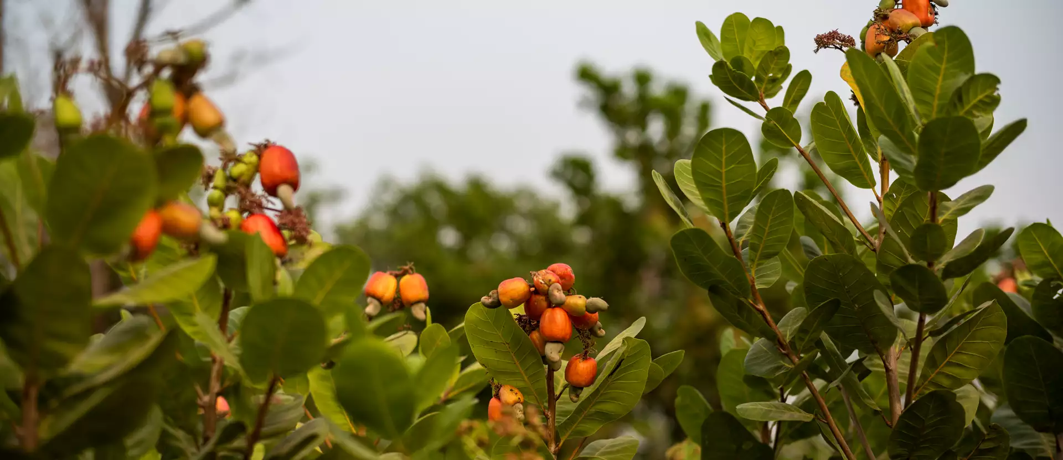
Q1. I'm about to grab the red cashew apple at pixel (279, 174). How wide is it?
A1. I'd put it at 3.9 cm.

Q2. is the drooping leaf at pixel (100, 193) thinner than 4.3 cm across
True or false?
A2. False

Q3. Where along the depth axis is the cluster of cashew fruit at pixel (555, 319), counting from the camera?
A3. That's 105.8 cm.

Q4. how far the green leaf at pixel (167, 283) from the cluster of cashew fruit at pixel (555, 319)
A4. 44.5 cm

Q5. How long is it, the red cashew apple at pixel (279, 174)?
A5. 6.4 cm end to end.

Q6. how long the cluster of cashew fruit at pixel (555, 319) is?
A6. Probably 14.3 cm.

